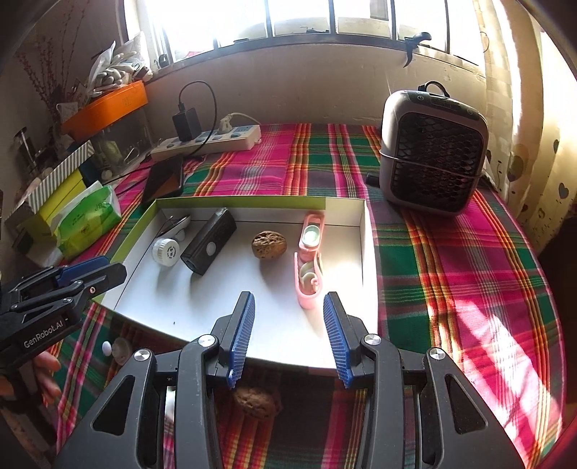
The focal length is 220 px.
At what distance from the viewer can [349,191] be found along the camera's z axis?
259mm

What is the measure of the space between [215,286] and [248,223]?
0.262ft

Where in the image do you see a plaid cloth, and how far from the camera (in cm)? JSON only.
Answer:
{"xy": [450, 260], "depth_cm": 17.7}

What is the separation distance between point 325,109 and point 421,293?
45.1 centimetres

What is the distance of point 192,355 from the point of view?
6.9cm

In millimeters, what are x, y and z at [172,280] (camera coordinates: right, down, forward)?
(-112, 37, 195)

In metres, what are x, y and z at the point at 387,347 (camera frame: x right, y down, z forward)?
(0.039, 0.041, 0.073)

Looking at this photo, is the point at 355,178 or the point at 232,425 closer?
the point at 232,425

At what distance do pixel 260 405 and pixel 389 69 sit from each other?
0.576 m

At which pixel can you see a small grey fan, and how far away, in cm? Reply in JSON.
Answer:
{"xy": [432, 152], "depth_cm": 16.7}

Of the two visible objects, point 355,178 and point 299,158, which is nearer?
point 355,178

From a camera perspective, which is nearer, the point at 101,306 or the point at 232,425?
the point at 232,425

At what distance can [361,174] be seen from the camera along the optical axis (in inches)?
11.32

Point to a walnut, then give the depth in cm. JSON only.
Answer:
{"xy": [269, 244], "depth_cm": 18.2}

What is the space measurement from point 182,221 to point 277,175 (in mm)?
144

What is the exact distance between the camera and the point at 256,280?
18.7 cm

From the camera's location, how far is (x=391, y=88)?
367 mm

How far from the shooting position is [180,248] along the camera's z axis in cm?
22.2

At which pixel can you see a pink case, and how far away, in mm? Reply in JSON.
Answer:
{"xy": [308, 256], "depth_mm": 179}

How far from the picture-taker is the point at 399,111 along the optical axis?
0.519ft

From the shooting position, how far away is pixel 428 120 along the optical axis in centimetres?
14.9
